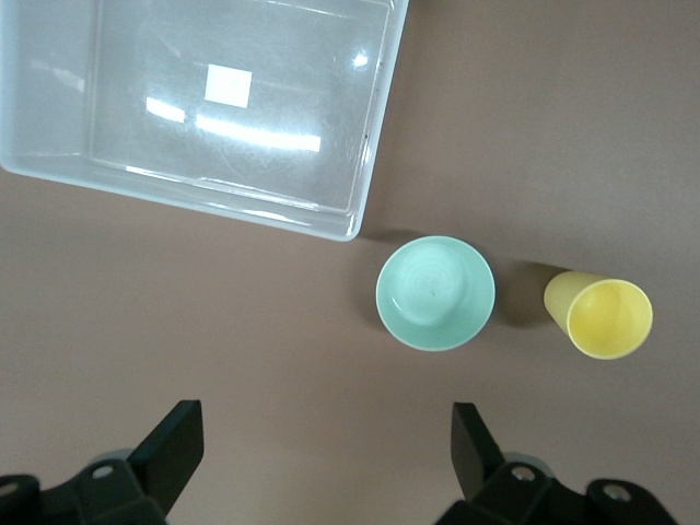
To touch the white sticker near 226,82, the robot must shift its gripper 12.1 centimetres to the left, 22.8 centimetres up and 29.1 centimetres forward.
Straight-line range from the fingertips to the yellow cup near 604,314: 38.4 centimetres.
